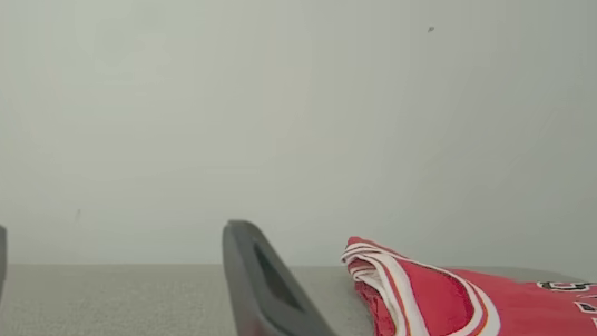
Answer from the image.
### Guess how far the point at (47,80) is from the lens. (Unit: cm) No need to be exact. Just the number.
59

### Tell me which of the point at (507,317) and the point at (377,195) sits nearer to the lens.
point at (507,317)

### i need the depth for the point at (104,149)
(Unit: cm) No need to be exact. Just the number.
62

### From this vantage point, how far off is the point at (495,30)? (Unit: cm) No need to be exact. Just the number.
67

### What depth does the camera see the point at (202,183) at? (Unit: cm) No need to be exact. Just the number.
65

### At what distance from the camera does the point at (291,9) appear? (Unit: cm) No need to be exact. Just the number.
63

